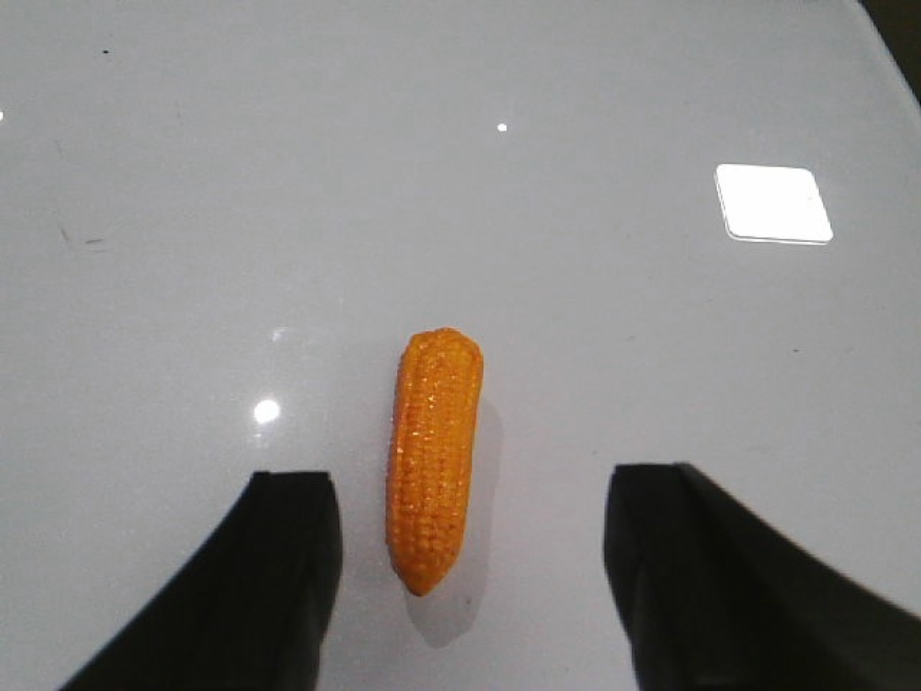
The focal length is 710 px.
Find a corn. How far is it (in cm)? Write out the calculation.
Pixel: (439, 377)
Opposite edges: (415, 593), (445, 328)
Apparent span = √((445 - 415)² + (593 - 328)²) = 267 px
True span ≈ 13.5 cm
Distance from the camera = focal length · true span / apparent span = 710 · 13.5 / 267 = 35.9 cm
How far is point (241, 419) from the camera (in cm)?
39.3
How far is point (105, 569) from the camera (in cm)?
34.1
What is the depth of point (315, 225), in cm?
48.6
